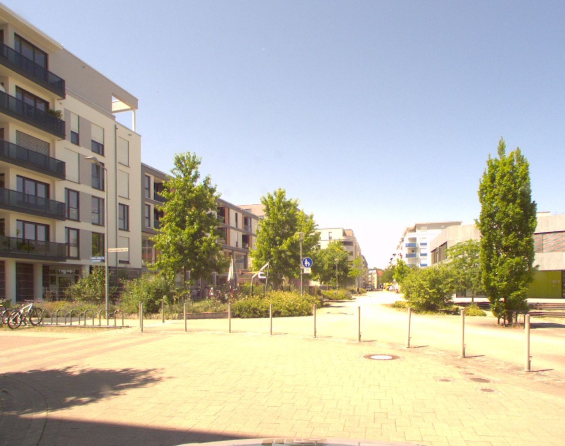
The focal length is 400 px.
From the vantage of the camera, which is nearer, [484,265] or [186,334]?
[186,334]

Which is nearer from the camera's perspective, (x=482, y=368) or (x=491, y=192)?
(x=482, y=368)

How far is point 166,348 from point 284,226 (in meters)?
21.1

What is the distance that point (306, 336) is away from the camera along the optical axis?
11.7m

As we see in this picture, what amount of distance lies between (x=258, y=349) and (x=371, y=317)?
999 cm

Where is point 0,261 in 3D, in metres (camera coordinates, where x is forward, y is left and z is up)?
(25.76, 18.06, -2.51)

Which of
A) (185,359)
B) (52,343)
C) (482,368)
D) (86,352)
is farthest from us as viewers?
(52,343)

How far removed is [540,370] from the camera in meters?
6.53

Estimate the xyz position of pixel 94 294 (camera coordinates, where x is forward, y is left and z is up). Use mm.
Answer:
(21551, 10244, -3875)

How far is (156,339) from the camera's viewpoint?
37.8 feet

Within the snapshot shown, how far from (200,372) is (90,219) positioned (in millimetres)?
28165

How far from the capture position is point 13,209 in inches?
982

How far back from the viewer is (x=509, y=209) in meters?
14.3

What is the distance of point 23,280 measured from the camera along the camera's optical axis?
2829cm

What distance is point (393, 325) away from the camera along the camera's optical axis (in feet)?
46.5

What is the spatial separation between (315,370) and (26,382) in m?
5.04

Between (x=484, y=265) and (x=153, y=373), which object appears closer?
(x=153, y=373)

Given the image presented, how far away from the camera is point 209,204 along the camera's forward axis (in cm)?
2220

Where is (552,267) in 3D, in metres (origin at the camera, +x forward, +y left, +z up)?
(38.91, -26.77, -4.45)

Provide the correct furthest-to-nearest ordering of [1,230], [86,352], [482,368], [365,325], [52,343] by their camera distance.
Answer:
[1,230]
[365,325]
[52,343]
[86,352]
[482,368]

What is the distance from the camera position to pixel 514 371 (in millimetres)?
6480

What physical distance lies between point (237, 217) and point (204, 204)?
38458 mm

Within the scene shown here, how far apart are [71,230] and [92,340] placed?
21.6m
